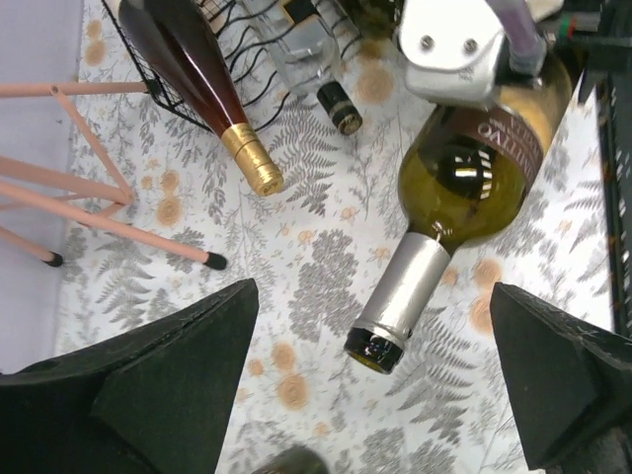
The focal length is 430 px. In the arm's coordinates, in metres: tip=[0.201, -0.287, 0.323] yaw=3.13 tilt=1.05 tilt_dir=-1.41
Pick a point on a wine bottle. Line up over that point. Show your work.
Wine bottle: pixel (471, 162)
Going straight down, the gripper lands at: (413, 298)
Gap right in the image ≈ 0.030 m
Gap up in the image ≈ 0.069 m
Image right, in the arm's axes = (cos(yaw), sin(yaw)) = (cos(3.13), sin(3.13)) = (-1.000, 0.012)
Image up, in the arm's axes = (-sin(yaw), cos(yaw)) = (-0.012, -1.000)
Move = gap right · image right + gap up · image up = 0.030 · (-1.000, 0.012) + 0.069 · (-0.012, -1.000) = (-0.031, -0.069) m
New position = tip + move = (0.201, -0.287) + (-0.031, -0.069) = (0.170, -0.356) m
Distance to move = √((-0.031)² + (-0.069)²) = 0.076 m
Lined up before the move (within 0.02 m)? 0.076 ≥ 0.02, so no
